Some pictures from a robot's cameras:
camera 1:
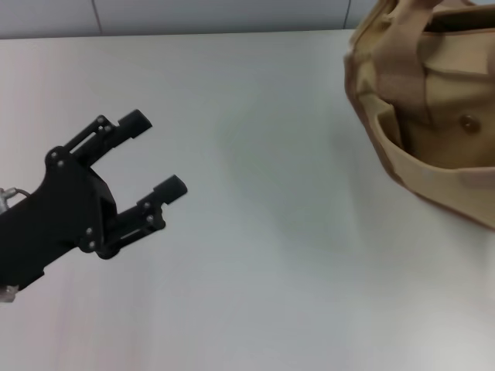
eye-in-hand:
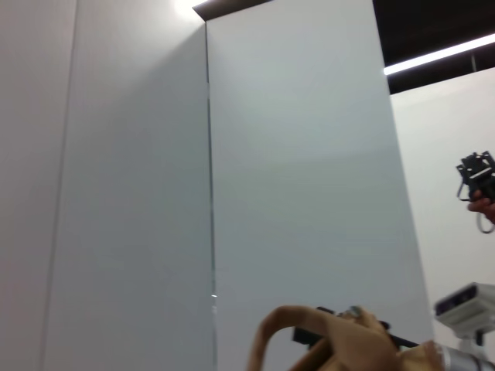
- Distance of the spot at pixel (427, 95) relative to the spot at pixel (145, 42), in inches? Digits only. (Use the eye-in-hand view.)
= 109.4
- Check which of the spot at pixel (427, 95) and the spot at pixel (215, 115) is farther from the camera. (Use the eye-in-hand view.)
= spot at pixel (427, 95)
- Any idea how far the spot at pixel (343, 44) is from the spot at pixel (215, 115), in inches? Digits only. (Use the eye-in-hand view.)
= 13.0
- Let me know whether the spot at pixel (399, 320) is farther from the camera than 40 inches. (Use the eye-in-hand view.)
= no
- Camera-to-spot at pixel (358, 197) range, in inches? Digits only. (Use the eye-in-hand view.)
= 36.8
